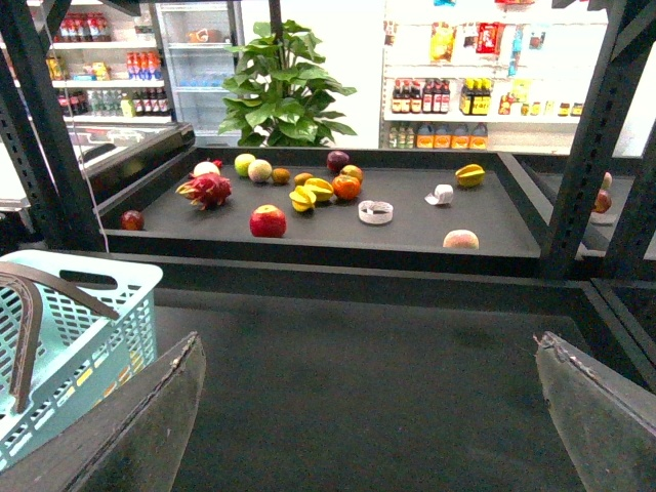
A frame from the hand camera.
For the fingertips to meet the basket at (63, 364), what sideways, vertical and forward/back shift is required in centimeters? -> Left: 28.4 centimeters / down: 24.2 centimeters / forward: 22.7 centimeters
